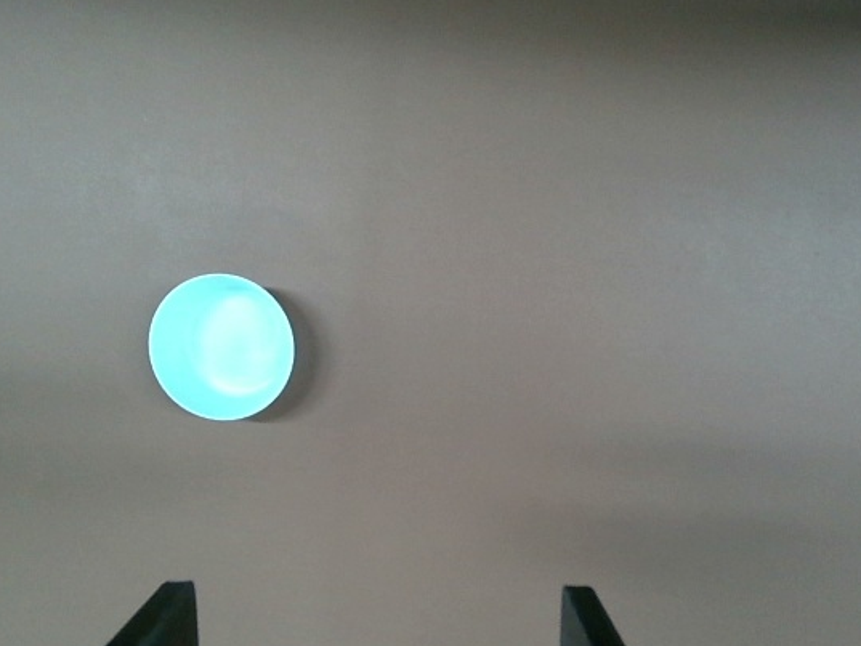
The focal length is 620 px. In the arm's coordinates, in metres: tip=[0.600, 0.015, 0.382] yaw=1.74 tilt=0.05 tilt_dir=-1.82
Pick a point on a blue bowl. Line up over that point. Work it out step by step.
Blue bowl: at (222, 345)
Going straight down, the gripper lands at: (427, 399)
Gap right in the picture ≈ -0.178 m
Gap up in the picture ≈ 0.051 m
Picture right, in the arm's axes = (cos(yaw), sin(yaw)) = (cos(1.74), sin(1.74)) = (-0.168, 0.986)
Picture up, in the arm's axes = (-sin(yaw), cos(yaw)) = (-0.986, -0.168)
Move = gap right × picture right + gap up × picture up = -0.178 × (-0.168, 0.986) + 0.051 × (-0.986, -0.168) = (-0.020, -0.184) m
Goal = tip + move = (0.600, 0.015) + (-0.020, -0.184) = (0.580, -0.169) m
Distance to move = √((-0.020)² + (-0.184)²) = 0.185 m
Lined up to begin with (within 0.02 m)? 0.185 ≥ 0.02, so no
